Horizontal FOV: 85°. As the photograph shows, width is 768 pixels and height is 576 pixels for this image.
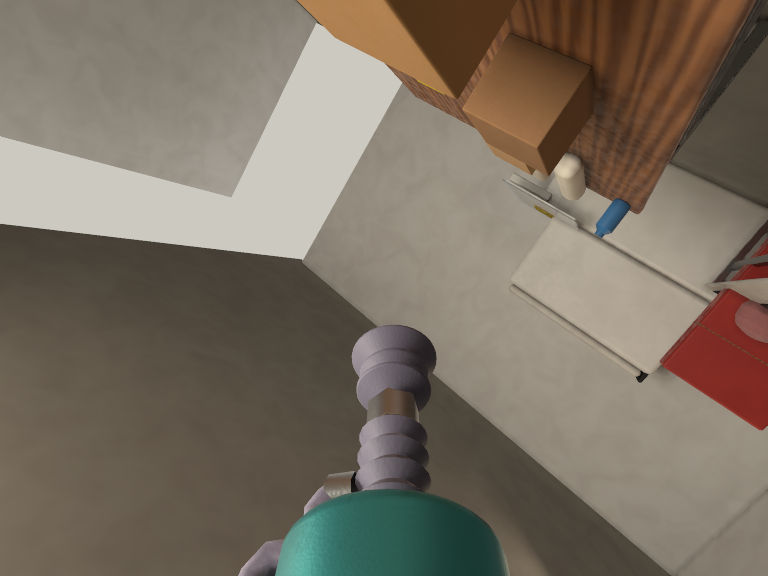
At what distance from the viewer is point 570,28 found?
0.82 m

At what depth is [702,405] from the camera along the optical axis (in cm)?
421.8

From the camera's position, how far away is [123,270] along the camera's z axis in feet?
12.06

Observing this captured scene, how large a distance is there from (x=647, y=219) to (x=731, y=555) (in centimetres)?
314.8

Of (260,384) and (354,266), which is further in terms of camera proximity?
(354,266)

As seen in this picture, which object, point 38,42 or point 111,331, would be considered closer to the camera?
point 111,331

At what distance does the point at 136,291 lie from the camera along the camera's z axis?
351.3 centimetres

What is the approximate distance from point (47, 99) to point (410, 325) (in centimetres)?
504.7

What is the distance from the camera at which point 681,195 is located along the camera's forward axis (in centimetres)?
353.7

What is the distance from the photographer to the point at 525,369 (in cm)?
500.0

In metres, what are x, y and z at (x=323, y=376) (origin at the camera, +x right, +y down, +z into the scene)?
(-0.576, 0.843, 3.969)

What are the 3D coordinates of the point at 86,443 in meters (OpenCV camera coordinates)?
(-1.532, 0.801, 2.146)

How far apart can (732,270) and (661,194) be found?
0.82 meters

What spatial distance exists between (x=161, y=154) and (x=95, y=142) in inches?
34.37

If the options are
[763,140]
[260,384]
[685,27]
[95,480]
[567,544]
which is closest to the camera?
[685,27]

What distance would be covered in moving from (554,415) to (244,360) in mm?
3538

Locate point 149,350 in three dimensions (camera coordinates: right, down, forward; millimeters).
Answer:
(-1680, 448, 2987)

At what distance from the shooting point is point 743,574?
138.07 inches

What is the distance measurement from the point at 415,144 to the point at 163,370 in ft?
13.95

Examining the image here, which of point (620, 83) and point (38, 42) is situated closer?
point (620, 83)

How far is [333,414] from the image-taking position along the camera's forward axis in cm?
353.1

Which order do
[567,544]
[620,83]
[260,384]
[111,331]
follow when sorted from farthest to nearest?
[567,544], [260,384], [111,331], [620,83]

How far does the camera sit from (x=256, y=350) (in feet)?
12.24
